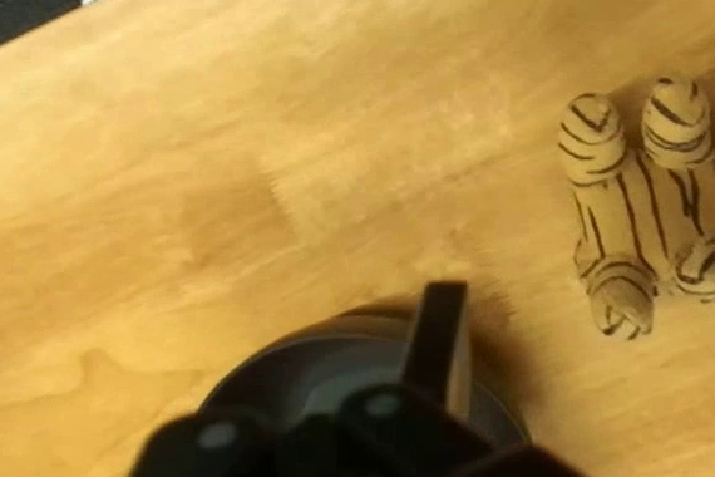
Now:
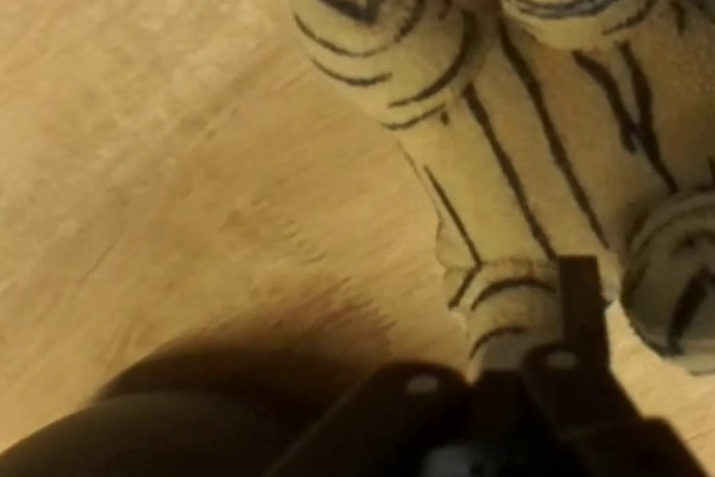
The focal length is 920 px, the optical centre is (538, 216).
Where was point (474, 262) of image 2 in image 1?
[600, 256]
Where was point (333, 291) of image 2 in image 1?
[488, 286]
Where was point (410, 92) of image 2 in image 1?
[597, 168]
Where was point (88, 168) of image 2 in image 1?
[385, 188]
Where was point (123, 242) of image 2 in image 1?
[384, 233]
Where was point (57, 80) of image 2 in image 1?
[391, 140]
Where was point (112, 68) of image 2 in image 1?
[422, 141]
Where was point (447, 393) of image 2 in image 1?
on the gripper
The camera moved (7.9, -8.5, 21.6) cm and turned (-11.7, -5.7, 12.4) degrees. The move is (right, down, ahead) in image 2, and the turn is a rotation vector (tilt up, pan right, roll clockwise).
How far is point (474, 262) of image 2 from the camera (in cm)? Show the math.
In image 1: (600, 256)
Lens distortion: small
Without the rotation = (600, 256) rotated by (11.7, 5.7, -12.4) degrees = (681, 43)
Parallax in y = 43 - 262 = -219 px
Pixels from centre = 43 - 216 = -173 px
Depth = (focal length * move down - pixels from centre * move ahead) / parallax = (920 * (-8.5) - (-173) * 21.6) / (-219) = (-7820 - (-3736.8)) / (-219) = -4083.2 / (-219) = 18.6 cm
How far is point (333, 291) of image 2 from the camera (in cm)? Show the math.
In image 1: (488, 286)
Lens distortion: small
Without the rotation = (488, 286) rotated by (11.7, 5.7, -12.4) degrees = (575, 98)
Parallax in x = 575 - 333 = 242 px
Pixels from centre = 575 - 538 = 37 px
Depth = (focal length * move right - pixels from centre * move ahead) / parallax = (920 * 7.9 - 37 * 21.6) / 242 = (7268 - 799.2) / 242 = 6468.8 / 242 = 26.7 cm
